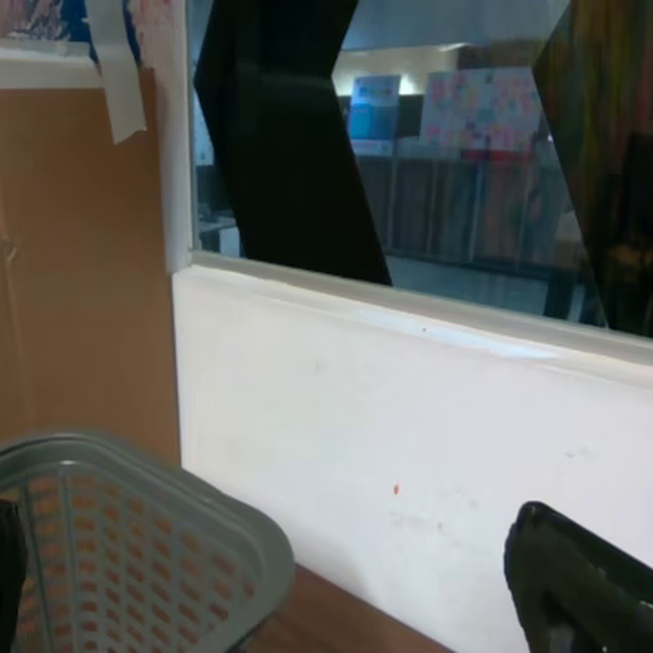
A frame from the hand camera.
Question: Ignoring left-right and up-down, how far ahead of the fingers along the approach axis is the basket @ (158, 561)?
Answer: 28.4cm

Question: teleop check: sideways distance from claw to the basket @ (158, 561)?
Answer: 8.6cm left

